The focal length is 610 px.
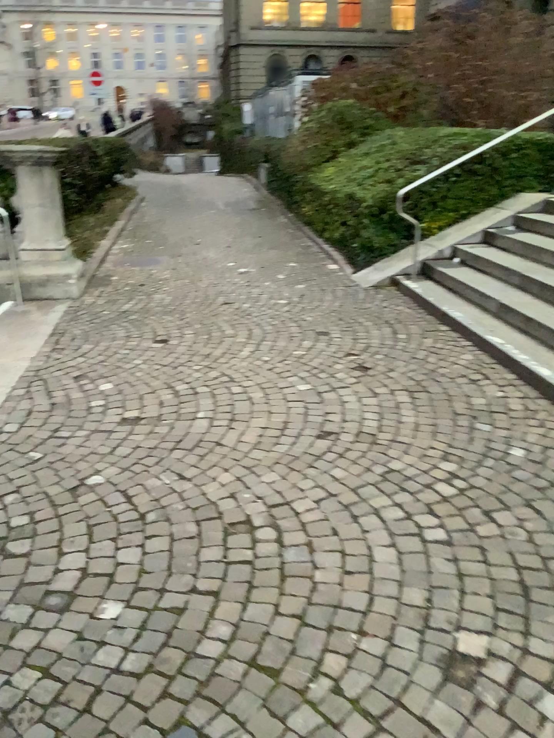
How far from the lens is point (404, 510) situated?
2.67 m

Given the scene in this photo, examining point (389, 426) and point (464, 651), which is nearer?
point (464, 651)

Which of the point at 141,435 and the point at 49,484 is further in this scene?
the point at 141,435

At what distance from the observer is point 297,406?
372 cm

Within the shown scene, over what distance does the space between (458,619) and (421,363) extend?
8.28ft

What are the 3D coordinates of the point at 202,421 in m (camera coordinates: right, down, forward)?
(-0.43, 0.35, 3.55)

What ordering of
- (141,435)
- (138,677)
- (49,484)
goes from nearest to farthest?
(138,677) < (49,484) < (141,435)

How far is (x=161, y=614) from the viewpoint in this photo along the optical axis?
210 centimetres

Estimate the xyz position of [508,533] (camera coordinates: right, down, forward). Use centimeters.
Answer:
(96, 71, 251)

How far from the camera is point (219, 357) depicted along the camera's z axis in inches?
179

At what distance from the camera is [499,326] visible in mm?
4723

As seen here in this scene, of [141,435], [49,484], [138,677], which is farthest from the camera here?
[141,435]

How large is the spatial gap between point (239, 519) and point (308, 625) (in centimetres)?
68

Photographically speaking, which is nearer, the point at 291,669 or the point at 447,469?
the point at 291,669

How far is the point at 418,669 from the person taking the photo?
6.08 feet

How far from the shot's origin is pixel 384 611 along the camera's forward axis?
6.85ft

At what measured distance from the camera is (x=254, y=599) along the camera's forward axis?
2154 millimetres

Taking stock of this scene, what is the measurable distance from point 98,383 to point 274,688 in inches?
108

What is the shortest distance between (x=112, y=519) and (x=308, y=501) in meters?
0.86

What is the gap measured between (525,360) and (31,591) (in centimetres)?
331

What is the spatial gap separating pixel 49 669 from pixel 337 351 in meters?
3.13

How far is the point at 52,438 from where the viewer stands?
11.1 feet

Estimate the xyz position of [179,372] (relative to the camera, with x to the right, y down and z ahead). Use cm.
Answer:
(-68, 8, 430)
